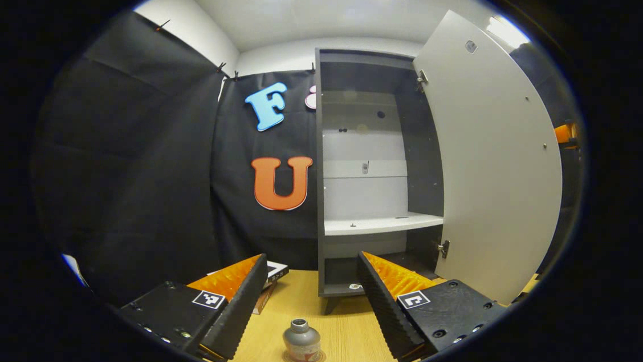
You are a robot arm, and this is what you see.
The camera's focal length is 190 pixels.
| depth to the dark cabinet at (376, 173) | 26 inches |
| nearer to lens (the spot at (267, 221) / the spot at (362, 119)) | the spot at (362, 119) |
| real distance the spot at (362, 119) to the dark cabinet at (376, 173) | 10 inches |
